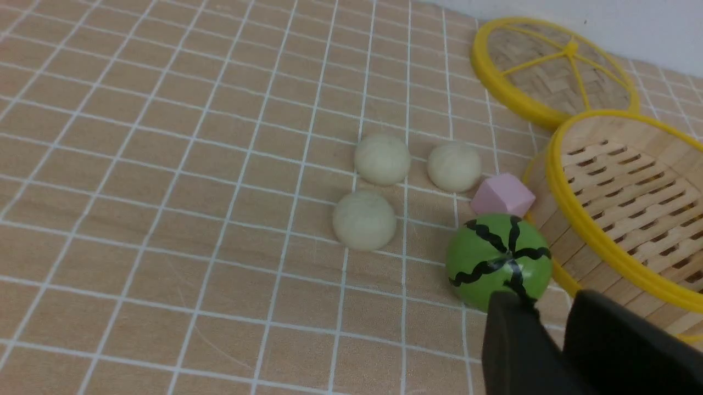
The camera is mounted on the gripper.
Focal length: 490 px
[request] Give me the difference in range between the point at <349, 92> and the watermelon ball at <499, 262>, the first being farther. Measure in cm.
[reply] Approximately 18.3 cm.
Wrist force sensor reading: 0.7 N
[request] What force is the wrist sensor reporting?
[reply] The wrist sensor is reporting a force of 0.7 N.
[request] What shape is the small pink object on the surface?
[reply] The small pink object is shaped like a block with flat, angular faces.
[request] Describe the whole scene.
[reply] A brown surface with a grid of pale lines holds three pale round objects, a small pink block and a green ball with dark stripes. On the right are a woven container with a yellow rim and a round yellow item with spokes. Part of a dark gripper shows at the lower right.
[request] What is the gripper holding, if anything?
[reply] Nothing that can be seen
